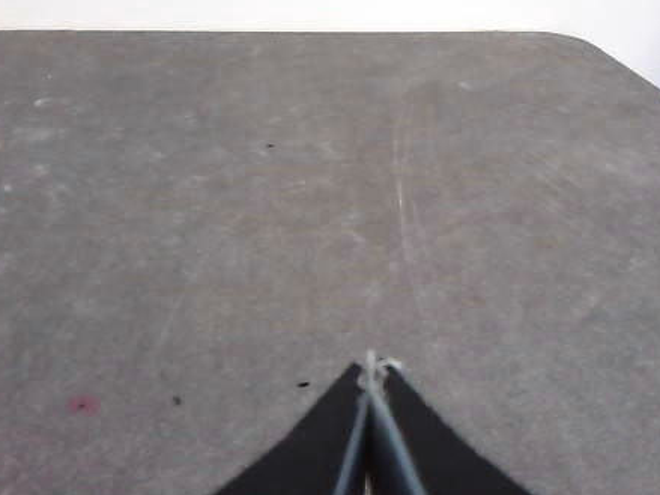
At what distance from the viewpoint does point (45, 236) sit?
1.269ft

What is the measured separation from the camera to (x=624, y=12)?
755 millimetres

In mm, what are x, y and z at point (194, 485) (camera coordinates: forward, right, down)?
(252, -49, 87)

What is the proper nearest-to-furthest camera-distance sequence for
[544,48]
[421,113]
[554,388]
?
[554,388], [421,113], [544,48]

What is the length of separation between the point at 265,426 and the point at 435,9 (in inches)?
22.48

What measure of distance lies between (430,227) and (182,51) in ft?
1.215

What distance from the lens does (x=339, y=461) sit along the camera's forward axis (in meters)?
0.090

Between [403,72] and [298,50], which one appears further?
[298,50]

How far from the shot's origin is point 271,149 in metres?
0.492

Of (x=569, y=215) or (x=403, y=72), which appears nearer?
(x=569, y=215)

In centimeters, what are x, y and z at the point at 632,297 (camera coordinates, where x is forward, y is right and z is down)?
(35.3, 16.1, 2.7)

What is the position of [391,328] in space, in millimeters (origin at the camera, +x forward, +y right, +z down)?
(328, 30, 40)

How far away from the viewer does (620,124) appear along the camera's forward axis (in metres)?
0.553

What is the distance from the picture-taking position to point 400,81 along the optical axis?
61.9cm

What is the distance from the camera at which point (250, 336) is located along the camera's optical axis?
0.321 m

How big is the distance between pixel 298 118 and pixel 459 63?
0.706 ft

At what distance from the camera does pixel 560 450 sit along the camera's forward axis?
10.55 inches

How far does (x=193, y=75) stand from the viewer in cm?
60.8

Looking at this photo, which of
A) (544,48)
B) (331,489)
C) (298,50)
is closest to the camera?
(331,489)

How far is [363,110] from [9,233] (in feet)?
0.937

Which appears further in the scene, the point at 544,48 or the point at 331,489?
the point at 544,48

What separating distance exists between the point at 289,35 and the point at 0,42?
0.900 feet

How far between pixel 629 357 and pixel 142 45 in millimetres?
541
